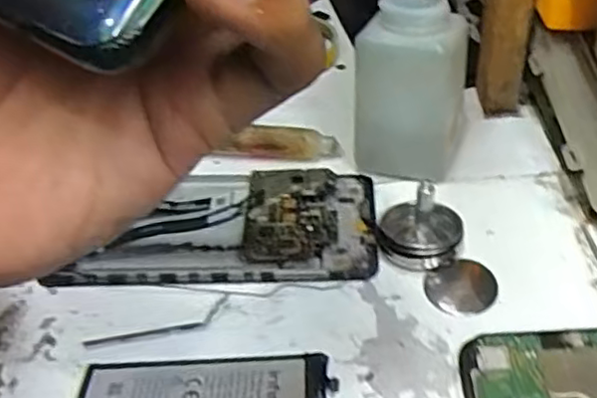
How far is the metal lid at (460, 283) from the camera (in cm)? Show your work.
Opposite edges: (423, 285), (498, 285)
True span ≈ 3.5 cm
Span in pixels = 498 - 423 = 75 px
Focal length ≈ 650 px
Distance from the camera = focal length * true span / span in pixels = 650 * 3.5 / 75 = 30.3 cm
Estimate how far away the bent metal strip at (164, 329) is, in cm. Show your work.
Opposite edges: (84, 346), (228, 298)
True span ≈ 6.5 cm
Span in pixels = sqrt((228 - 84)^2 + (346 - 298)^2) = 152 px
Distance from the camera = focal length * true span / span in pixels = 650 * 6.5 / 152 = 27.8 cm
